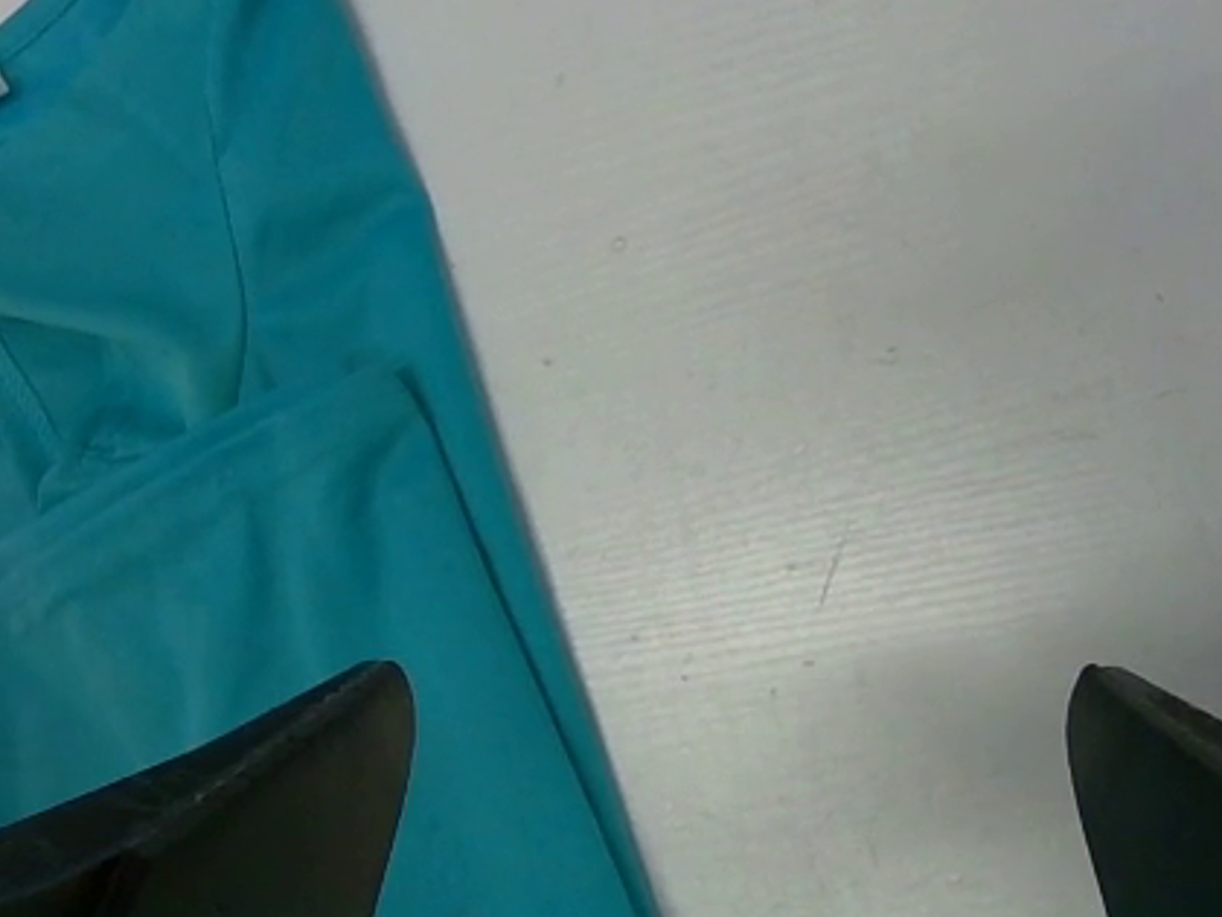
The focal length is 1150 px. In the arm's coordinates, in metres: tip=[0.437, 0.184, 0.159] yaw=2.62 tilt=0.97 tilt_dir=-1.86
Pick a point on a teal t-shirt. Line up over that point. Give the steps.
Teal t-shirt: pixel (158, 423)
Where the gripper would land: (911, 636)
Offset right in the picture: about -0.229 m
Offset up in the picture: about 0.061 m
Picture right, in the arm's axes = (cos(yaw), sin(yaw)) = (cos(2.62), sin(2.62)) = (-0.867, 0.498)
Picture up, in the arm's axes = (-sin(yaw), cos(yaw)) = (-0.498, -0.867)
Move = offset right * picture right + offset up * picture up = -0.229 * (-0.867, 0.498) + 0.061 * (-0.498, -0.867) = (0.168, -0.167) m
New position = tip + move = (0.437, 0.184) + (0.168, -0.167) = (0.605, 0.017) m
Distance to move = sqrt(0.168^2 + (-0.167)^2) = 0.237 m
Lined up already (within 0.02 m)? 0.237 >= 0.02, so no
